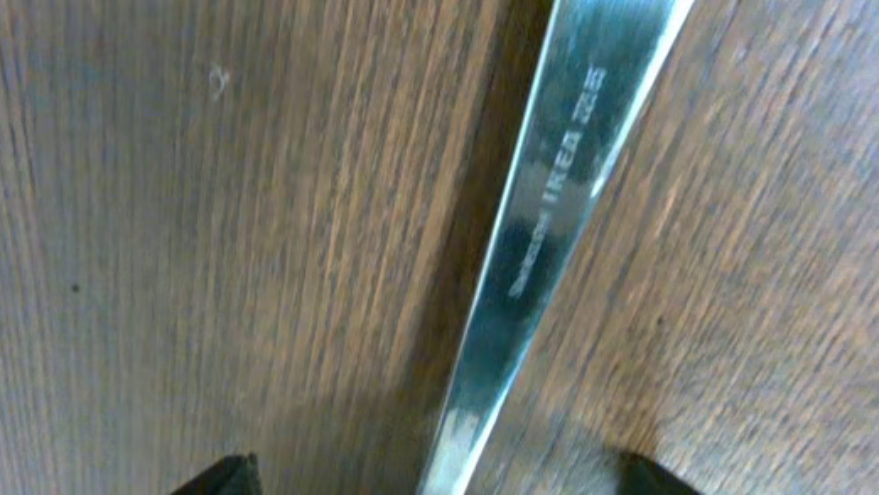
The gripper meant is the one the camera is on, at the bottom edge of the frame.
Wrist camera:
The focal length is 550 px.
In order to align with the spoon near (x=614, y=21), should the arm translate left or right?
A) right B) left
A
